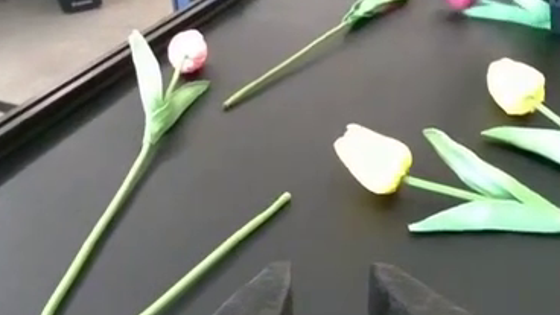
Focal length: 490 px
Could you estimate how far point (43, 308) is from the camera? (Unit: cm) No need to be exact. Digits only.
23
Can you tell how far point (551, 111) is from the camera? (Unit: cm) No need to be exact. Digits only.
36
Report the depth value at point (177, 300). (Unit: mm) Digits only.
232
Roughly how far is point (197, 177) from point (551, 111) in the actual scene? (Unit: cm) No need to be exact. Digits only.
26
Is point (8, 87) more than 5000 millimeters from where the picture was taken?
no
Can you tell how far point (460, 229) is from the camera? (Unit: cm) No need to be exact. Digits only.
26
